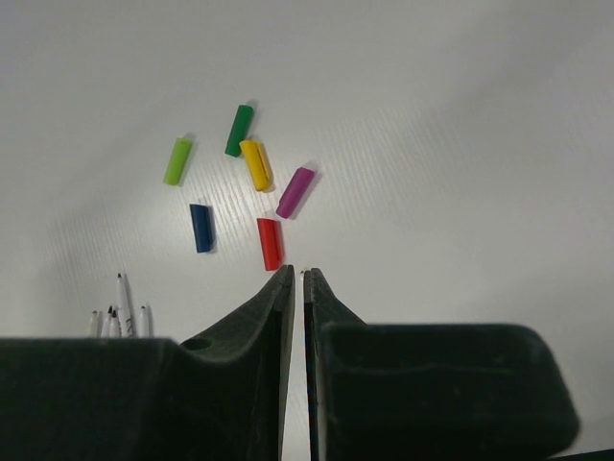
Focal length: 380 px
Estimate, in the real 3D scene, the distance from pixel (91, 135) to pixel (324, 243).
Pixel (324, 243) lies at a distance from pixel (91, 135) of about 0.262 m.

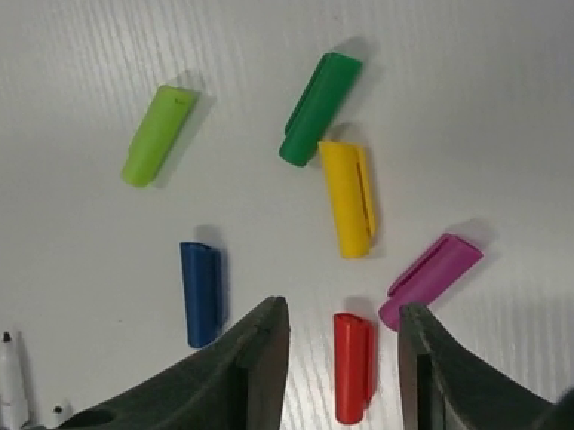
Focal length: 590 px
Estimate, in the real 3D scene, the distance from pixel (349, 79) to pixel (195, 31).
Pixel (195, 31) lies at a distance from pixel (349, 79) of about 0.063 m.

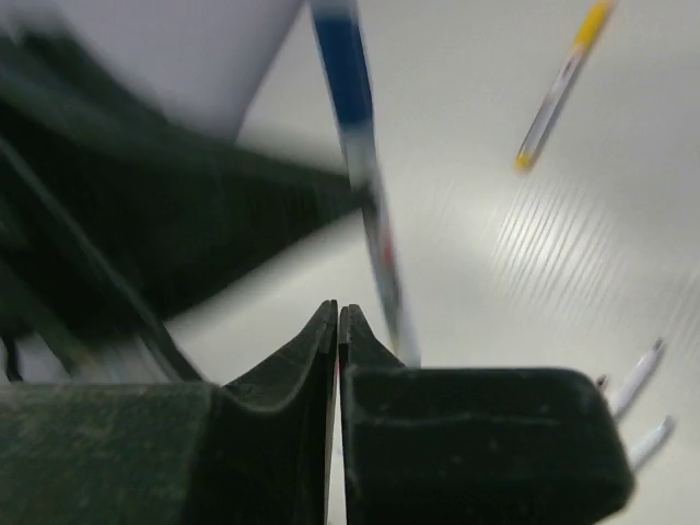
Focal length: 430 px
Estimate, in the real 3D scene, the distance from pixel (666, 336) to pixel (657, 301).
Pixel (657, 301) lies at a distance from pixel (666, 336) of about 0.020 m.

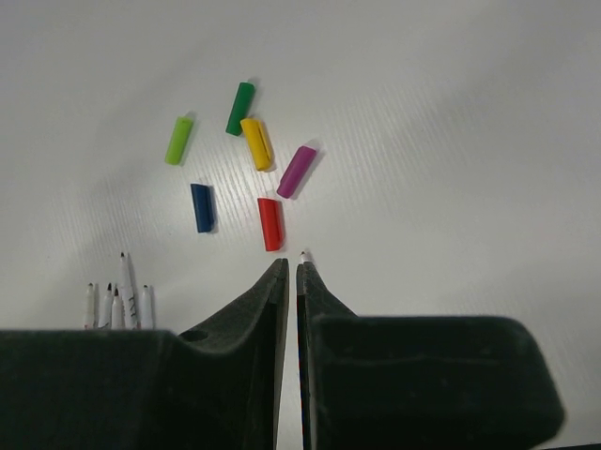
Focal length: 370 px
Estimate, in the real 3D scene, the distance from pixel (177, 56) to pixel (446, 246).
Pixel (446, 246) lies at a distance from pixel (177, 56) of about 0.271 m.

